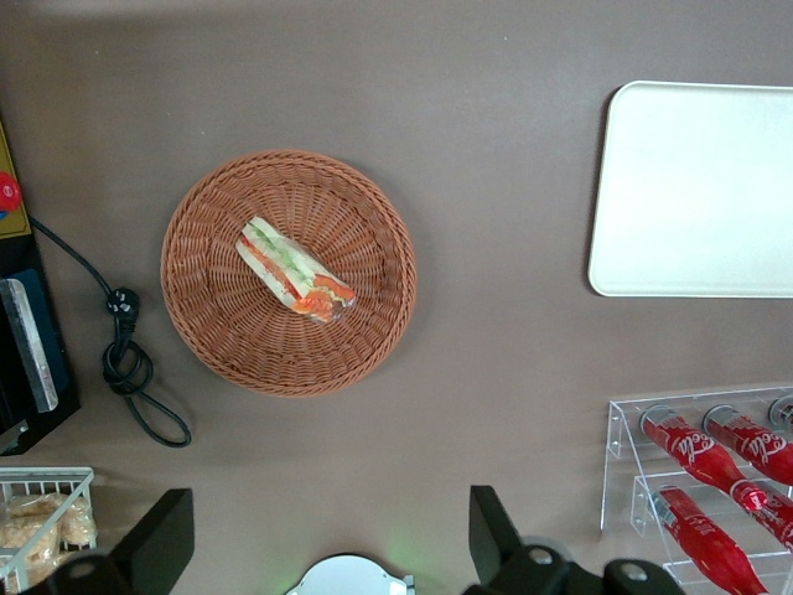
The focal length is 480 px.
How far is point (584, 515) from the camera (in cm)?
71.3
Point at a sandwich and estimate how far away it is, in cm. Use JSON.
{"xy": [295, 267], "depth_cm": 54.4}
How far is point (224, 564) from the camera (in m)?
0.694
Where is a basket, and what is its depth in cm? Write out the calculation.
Pixel: (210, 316)
Endpoints: (160, 273), (415, 273)
Span in pixels = 415 - 160 = 255 px
True span ≈ 29.1 cm
Depth = focal length · true span / span in pixels = 480 · 29.1 / 255 = 54.8 cm
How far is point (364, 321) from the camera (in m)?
0.607
